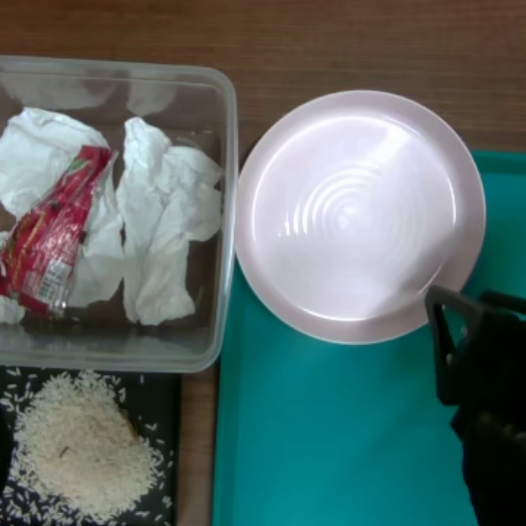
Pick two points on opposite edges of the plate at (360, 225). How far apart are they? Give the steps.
Physical size ≈ 18.8 cm
Opposite edges: (360, 91), (360, 342)
Apparent size = 342 − 91 = 251 px
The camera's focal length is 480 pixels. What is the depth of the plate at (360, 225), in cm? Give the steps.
Depth = focal length × physical size / apparent size = 480 × 18.8 / 251 = 36.0 cm
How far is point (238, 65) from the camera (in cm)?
38.3
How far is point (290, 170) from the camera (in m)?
0.364
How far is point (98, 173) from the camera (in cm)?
34.9
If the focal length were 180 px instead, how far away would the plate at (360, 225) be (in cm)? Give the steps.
Depth = focal length × physical size / apparent size = 180 × 18.8 / 251 = 13.5 cm
